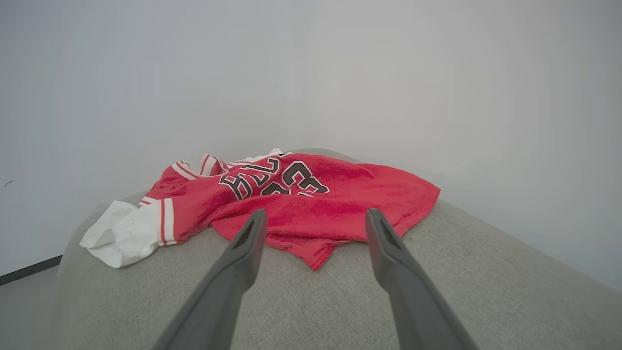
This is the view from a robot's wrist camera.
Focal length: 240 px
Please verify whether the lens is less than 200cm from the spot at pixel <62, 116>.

Yep.

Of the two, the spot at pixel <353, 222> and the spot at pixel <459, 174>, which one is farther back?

spot at pixel <459, 174>

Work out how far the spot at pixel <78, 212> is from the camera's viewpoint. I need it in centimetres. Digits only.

78.0

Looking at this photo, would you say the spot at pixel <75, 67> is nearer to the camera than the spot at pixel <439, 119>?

Nope.

